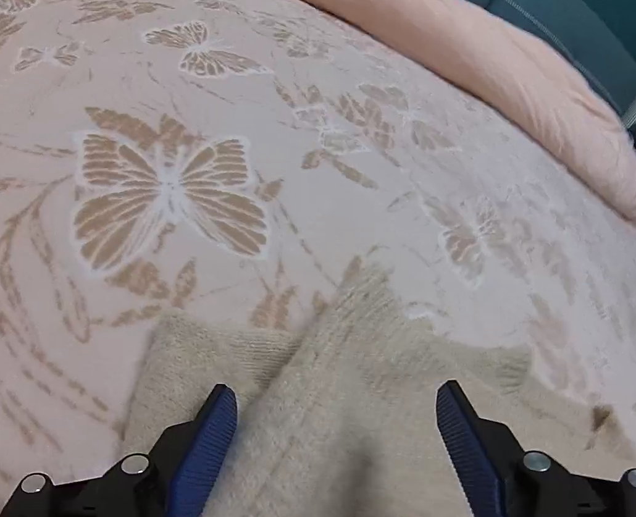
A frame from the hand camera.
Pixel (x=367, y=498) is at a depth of 13.1cm.
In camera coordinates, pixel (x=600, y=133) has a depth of 98.0cm.
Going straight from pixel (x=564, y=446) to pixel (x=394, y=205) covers 22.9cm.
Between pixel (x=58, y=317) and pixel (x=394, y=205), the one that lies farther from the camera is pixel (x=394, y=205).
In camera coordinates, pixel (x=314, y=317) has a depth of 19.3cm.
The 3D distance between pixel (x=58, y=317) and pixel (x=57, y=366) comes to 2.2cm.
